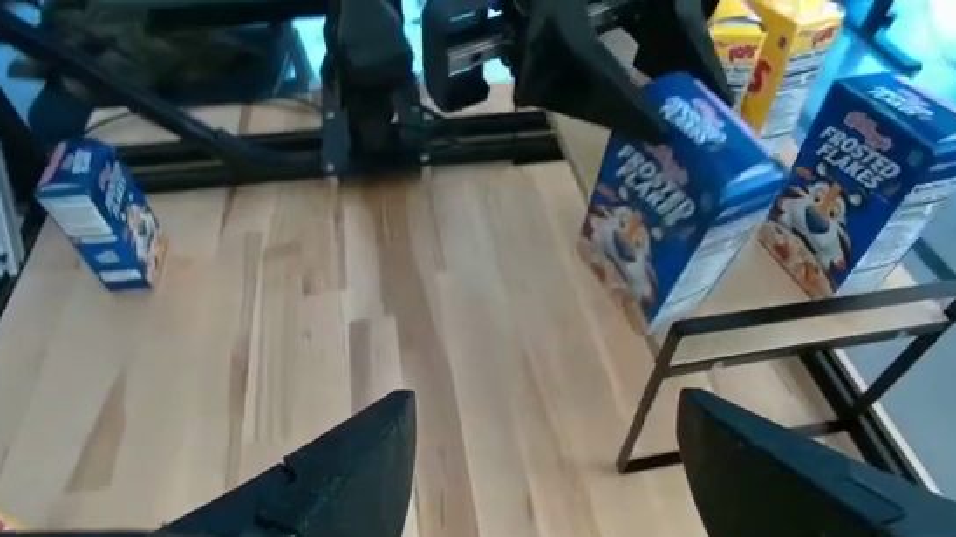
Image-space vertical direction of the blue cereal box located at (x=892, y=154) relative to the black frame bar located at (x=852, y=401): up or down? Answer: Up.
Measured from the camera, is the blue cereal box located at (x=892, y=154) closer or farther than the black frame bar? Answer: Closer.
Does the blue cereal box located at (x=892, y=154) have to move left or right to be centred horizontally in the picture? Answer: Left.
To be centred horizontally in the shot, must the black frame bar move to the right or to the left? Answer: Left.
